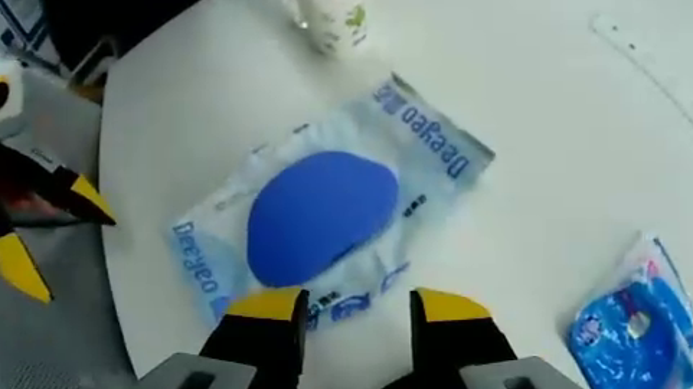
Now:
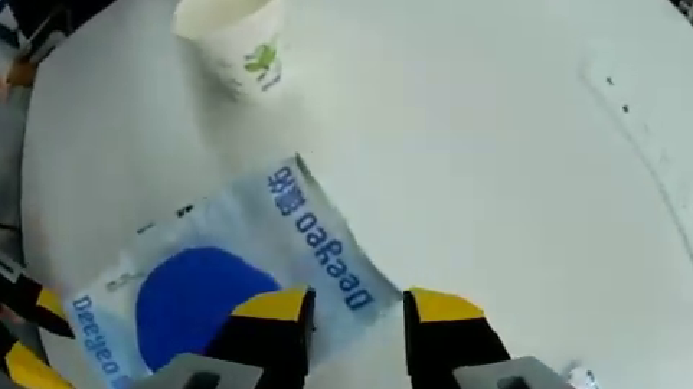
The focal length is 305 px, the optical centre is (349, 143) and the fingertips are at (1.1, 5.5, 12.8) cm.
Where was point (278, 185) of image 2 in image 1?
[382, 97]
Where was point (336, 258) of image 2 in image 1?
[437, 134]
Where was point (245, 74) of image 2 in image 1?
[344, 28]
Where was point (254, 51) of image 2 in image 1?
[352, 9]
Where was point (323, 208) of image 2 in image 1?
[422, 104]
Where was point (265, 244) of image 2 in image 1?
[377, 139]
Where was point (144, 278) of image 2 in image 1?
[258, 192]
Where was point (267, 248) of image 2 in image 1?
[379, 142]
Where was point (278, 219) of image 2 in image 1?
[386, 119]
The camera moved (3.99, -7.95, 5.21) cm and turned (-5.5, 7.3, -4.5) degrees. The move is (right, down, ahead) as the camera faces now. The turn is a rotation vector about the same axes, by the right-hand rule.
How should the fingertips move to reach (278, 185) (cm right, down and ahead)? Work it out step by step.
In image 1: (382, 97)
Lens distortion: small
With the camera's turn undone = (382, 97) rotated by (5.5, -7.3, 4.5) degrees = (348, 68)
Shift in y = 68 − 185 = -117 px
Pixels from centre = 68 − 143 = -75 px
Depth = (focal length × move down − pixels from centre × move ahead) / shift = (305 × (-7.95) − (-75) × 5.21) / (-117) = (-2424.75 − (-390.75)) / (-117) = -2034 / (-117) = 17.4 cm
Right of the camera = (x − centre x) × depth / focal length = (278 − 349) × 17.4 / 305 = -4.1 cm
Down from the camera = (y − centre y) × depth / focal length = (185 − 143) × 17.4 / 305 = 2.4 cm
From the fingertips = (right, down, depth) − fingertips = (-4.1, 2.4, 17.4) − (1.1, 5.5, 12.8) = (-5.2, -3.1, 4.6) cm
If I closed now, would that point be between the fingertips? no
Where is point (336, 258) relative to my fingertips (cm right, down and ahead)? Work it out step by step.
In image 1: (437, 134)
Lens distortion: small
With the camera's turn undone = (437, 134) rotated by (5.5, -7.3, 4.5) degrees = (398, 110)
Shift in y = 110 − 258 = -148 px
Pixels from centre = 110 − 143 = -33 px
Depth = (focal length × move down − pixels from centre × move ahead) / shift = (305 × (-7.95) − (-33) × 5.21) / (-148) = (-2424.75 − (-171.93)) / (-148) = -2252.82 / (-148) = 15.2 cm
Right of the camera ≈ -0.7 cm
Down from the camera ≈ 6.0 cm
From the fingertips = (right, down, depth) − fingertips = (-0.7, 6.0, 15.2) − (1.1, 5.5, 12.8) = (-1.8, 0.5, 2.4) cm
If I closed now, would that point be between the fingertips? no
